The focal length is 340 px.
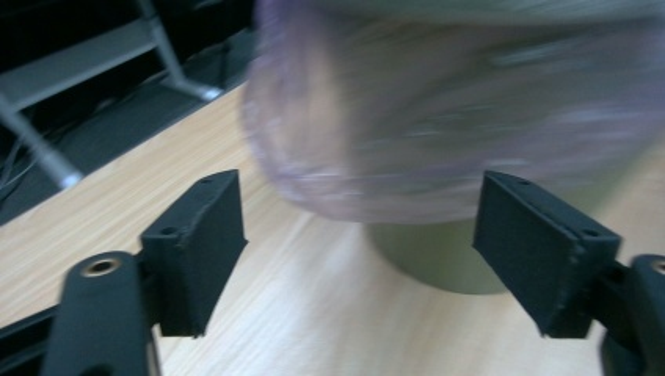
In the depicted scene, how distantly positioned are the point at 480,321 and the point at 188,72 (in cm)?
225.5

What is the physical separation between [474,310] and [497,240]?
0.157 metres

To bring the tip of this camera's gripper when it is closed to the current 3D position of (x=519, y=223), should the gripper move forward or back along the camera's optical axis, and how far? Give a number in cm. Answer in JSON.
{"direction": "back", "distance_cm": 2.7}

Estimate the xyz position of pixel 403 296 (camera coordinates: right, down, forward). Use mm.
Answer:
(50, 76, 238)

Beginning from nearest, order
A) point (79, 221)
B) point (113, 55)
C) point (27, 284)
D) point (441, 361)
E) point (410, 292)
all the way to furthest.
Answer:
point (441, 361) → point (410, 292) → point (27, 284) → point (79, 221) → point (113, 55)

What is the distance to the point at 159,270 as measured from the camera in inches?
2.77

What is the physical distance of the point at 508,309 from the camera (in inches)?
8.87

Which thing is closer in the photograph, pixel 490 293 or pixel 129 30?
pixel 490 293

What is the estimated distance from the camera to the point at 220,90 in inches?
73.45

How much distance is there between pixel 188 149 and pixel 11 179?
1669mm

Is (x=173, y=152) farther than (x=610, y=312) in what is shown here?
Yes

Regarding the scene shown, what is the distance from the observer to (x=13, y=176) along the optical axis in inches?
59.42

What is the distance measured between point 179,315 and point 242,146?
330 mm

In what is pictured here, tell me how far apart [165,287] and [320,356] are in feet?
0.560

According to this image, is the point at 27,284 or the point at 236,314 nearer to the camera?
the point at 236,314

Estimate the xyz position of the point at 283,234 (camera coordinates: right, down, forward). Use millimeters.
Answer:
(-42, 39, 290)

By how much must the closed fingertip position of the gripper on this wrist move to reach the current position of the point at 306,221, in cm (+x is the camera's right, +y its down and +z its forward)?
(-3.3, 2.7, 18.6)

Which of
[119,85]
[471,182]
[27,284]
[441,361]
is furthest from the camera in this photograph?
[119,85]

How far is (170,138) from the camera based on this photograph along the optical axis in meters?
0.413

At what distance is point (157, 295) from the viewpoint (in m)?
0.071

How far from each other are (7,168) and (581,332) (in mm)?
2088

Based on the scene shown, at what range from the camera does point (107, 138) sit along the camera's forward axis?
5.451 feet

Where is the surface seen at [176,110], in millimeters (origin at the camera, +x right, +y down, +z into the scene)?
(-824, -411, 1789)

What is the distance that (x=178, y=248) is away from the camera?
0.068m

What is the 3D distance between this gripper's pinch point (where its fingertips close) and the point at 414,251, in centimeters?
12.8

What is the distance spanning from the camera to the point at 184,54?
6.714ft

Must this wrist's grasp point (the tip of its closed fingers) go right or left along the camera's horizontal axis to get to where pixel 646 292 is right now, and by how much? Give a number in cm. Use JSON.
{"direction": "right", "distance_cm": 4.5}
